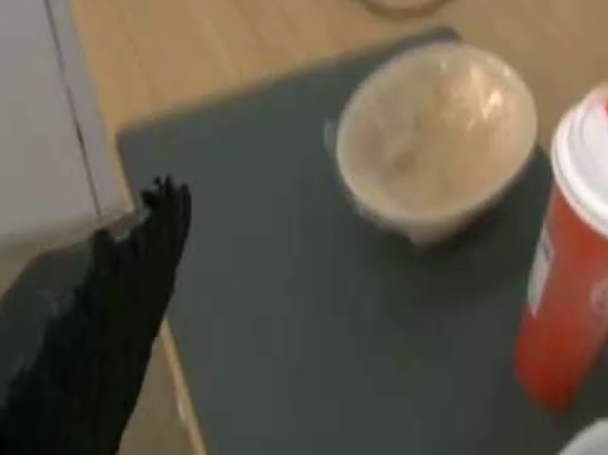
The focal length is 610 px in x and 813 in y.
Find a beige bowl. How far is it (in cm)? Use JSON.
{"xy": [440, 127], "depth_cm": 60.8}
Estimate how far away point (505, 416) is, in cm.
48.0
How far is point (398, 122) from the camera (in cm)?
58.4
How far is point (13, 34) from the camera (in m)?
1.120
